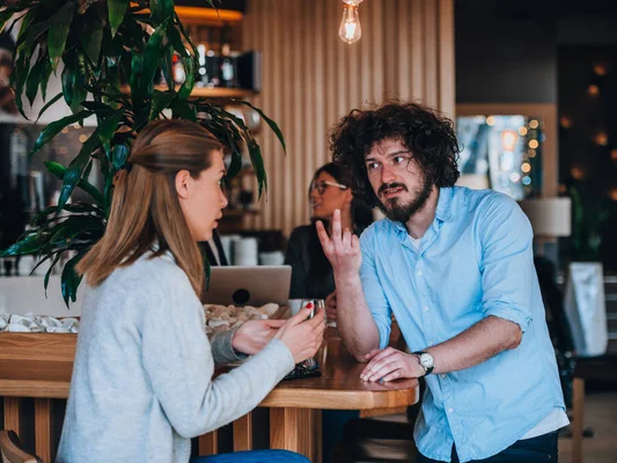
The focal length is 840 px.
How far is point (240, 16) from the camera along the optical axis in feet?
21.1

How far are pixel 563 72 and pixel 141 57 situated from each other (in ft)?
32.6

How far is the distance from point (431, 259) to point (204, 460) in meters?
0.78

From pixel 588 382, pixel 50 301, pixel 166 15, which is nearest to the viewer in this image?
pixel 166 15

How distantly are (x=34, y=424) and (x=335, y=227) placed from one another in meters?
1.05

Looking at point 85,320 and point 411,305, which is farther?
point 411,305

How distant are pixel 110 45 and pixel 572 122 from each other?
32.7 ft

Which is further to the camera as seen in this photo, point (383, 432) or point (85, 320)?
point (383, 432)

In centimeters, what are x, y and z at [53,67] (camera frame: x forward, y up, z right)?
(231, 45, -70)

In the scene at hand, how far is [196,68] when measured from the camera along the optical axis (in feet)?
8.61

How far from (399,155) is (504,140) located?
8.03m

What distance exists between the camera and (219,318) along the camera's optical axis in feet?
8.17

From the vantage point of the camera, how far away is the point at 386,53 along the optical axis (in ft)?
20.0

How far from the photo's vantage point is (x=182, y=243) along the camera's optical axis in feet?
5.56

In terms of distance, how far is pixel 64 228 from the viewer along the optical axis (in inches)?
95.6

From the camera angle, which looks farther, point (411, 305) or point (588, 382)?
point (588, 382)

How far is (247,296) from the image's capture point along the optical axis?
3.06m

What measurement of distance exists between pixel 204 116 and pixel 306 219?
59.1 inches

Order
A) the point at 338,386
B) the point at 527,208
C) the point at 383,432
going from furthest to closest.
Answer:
1. the point at 527,208
2. the point at 383,432
3. the point at 338,386

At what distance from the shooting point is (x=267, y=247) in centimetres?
595

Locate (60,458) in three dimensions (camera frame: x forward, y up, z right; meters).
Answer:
(1.68, -0.46, -0.50)

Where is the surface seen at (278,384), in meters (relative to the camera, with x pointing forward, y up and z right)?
(1.93, -0.35, -0.07)

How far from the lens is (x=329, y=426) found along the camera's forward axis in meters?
3.44
